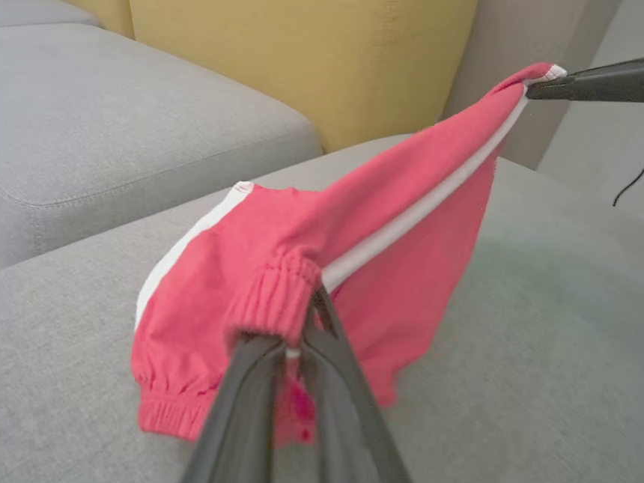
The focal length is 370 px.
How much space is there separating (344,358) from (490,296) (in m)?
0.28

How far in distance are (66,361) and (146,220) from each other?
177 mm

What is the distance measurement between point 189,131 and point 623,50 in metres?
0.95

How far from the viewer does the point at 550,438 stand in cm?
22.7

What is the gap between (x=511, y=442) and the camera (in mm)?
220

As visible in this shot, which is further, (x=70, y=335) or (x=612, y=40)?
(x=612, y=40)

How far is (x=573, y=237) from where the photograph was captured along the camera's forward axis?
421 millimetres

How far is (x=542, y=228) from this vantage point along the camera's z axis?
1.392 feet

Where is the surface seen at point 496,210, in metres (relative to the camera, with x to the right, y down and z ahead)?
(0.199, -0.035, 0.436)

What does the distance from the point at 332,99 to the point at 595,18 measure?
0.54m

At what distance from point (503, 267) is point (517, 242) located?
54mm

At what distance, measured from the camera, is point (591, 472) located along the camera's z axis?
0.714 ft

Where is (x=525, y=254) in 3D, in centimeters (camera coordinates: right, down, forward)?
(20.0, 1.3, 37.5)

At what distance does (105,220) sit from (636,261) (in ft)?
2.03

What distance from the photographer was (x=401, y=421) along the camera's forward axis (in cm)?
21.5

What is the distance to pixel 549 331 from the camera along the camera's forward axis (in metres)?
0.30

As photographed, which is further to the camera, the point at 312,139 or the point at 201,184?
the point at 312,139

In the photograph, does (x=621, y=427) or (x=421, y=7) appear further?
(x=421, y=7)

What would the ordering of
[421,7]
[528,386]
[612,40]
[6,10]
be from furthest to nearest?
[6,10], [612,40], [421,7], [528,386]

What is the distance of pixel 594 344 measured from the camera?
0.30 m

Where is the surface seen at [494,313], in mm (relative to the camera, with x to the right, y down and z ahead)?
(137, 58, 300)

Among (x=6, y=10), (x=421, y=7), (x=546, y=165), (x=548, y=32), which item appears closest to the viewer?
(x=421, y=7)

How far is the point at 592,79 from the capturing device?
0.841 feet
